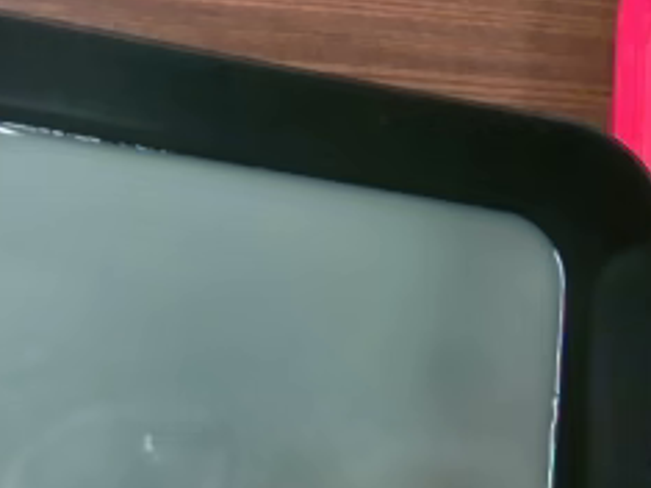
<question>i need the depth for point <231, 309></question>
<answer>It's 20.8 cm away.</answer>
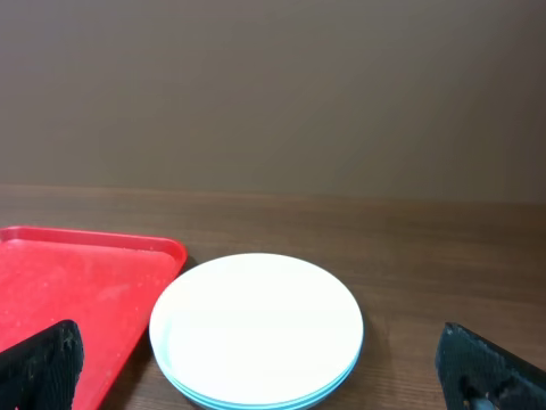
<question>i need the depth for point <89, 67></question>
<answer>It's 57.3 cm away.</answer>
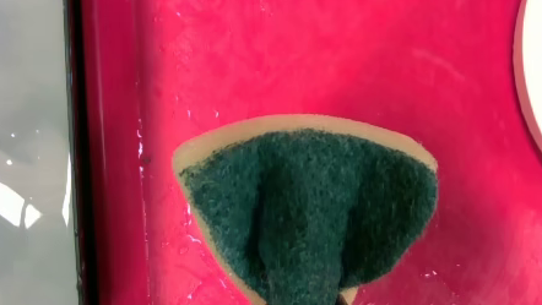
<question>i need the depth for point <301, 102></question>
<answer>It's 17.4 cm away.</answer>
